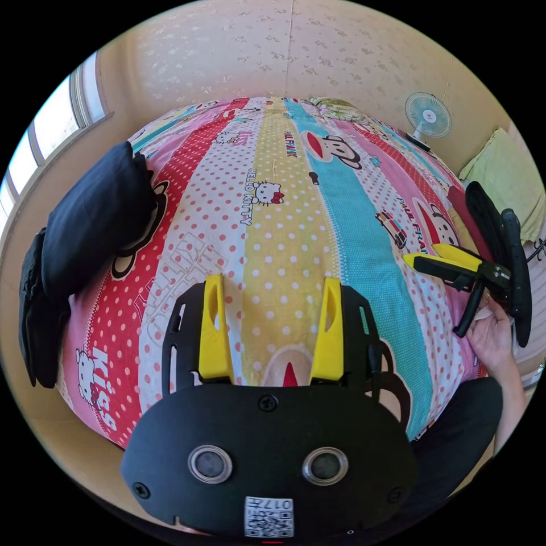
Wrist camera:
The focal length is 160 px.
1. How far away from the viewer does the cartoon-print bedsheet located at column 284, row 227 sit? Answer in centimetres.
Approx. 22.5 centimetres
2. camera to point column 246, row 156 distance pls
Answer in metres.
Approx. 0.312 metres
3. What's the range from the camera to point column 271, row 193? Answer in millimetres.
Approx. 257 millimetres
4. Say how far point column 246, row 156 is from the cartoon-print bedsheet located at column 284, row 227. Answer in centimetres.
Approx. 24.7 centimetres
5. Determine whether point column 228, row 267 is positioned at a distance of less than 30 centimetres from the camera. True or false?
True
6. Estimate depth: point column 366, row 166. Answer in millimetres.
Approx. 363 millimetres
